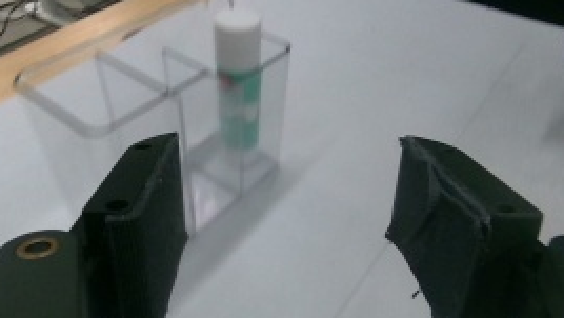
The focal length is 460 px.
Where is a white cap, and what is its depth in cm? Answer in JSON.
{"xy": [238, 22], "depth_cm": 24.0}
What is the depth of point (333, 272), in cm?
25.4
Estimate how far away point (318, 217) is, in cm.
28.1
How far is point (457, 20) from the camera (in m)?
0.467
